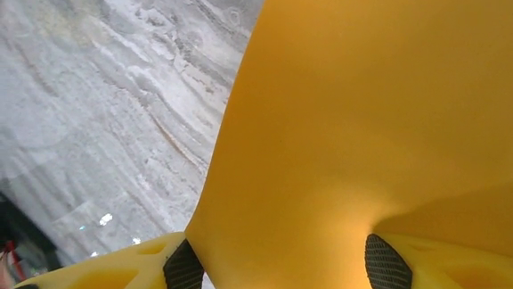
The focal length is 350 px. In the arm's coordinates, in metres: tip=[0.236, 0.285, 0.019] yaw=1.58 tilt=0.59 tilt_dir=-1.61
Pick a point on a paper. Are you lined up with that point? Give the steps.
Paper: pixel (401, 76)
Spot straight below the gripper: (290, 243)
Error right in the image ≈ 0.021 m
Error up in the image ≈ 0.049 m
Image right, in the arm's axes = (cos(yaw), sin(yaw)) = (cos(1.58), sin(1.58)) = (-0.009, 1.000)
Image up, in the arm's axes = (-sin(yaw), cos(yaw)) = (-1.000, -0.009)
Move = error right × image right + error up × image up = 0.021 × (-0.009, 1.000) + 0.049 × (-1.000, -0.009) = (-0.049, 0.021) m
Goal = tip + move = (0.236, 0.285) + (-0.049, 0.021) = (0.187, 0.306) m
Length of the move = √((-0.049)² + 0.021²) = 0.053 m
Lined up (within 0.02 m)? 0.053 ≥ 0.02, so no
